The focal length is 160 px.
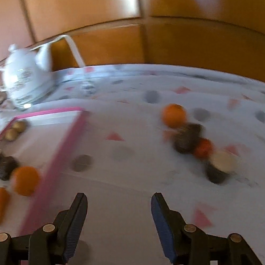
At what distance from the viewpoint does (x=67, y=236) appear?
0.06 meters

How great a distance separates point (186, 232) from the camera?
0.222ft

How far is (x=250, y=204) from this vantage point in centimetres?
14.4

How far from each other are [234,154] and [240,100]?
12.5 cm

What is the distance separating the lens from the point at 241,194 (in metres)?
0.16

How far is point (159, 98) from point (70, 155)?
189 mm

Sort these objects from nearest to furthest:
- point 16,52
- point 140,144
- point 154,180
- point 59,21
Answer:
1. point 154,180
2. point 140,144
3. point 16,52
4. point 59,21

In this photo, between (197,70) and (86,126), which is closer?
(86,126)

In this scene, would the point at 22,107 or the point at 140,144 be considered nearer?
the point at 140,144

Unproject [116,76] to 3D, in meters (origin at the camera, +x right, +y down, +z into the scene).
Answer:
(-0.041, -0.155, 0.431)

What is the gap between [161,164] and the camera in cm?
20.4

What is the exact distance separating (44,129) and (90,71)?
23.7cm

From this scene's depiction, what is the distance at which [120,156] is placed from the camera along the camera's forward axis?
217 mm

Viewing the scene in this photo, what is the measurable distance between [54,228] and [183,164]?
172 millimetres

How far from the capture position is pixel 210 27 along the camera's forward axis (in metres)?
0.32

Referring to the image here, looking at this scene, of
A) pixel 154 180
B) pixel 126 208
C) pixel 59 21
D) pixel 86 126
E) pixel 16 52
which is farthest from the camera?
pixel 59 21

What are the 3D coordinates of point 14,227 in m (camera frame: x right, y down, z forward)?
(-0.143, 0.112, 0.135)

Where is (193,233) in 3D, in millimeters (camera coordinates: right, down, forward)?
(32, 49, 66)

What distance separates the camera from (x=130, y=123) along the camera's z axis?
0.883ft

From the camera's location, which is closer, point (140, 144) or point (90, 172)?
point (90, 172)

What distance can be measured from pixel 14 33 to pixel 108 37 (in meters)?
0.39

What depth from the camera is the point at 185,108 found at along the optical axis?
0.28 m
